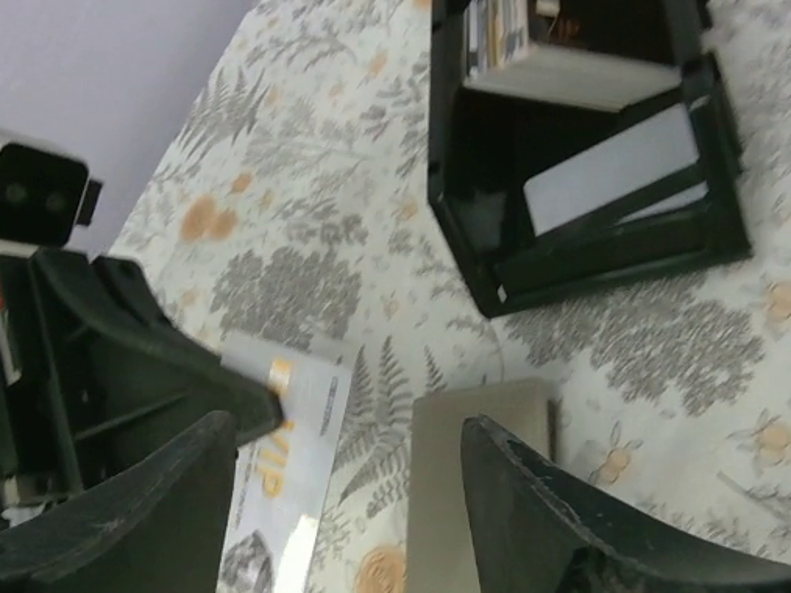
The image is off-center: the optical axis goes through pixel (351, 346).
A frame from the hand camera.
State the position of the pale credit card relative to the fingertips of the gripper as x, y, z values in millimetres, with the camera axes being x right, y down, z forward.
Answer: (-18, 19, 69)
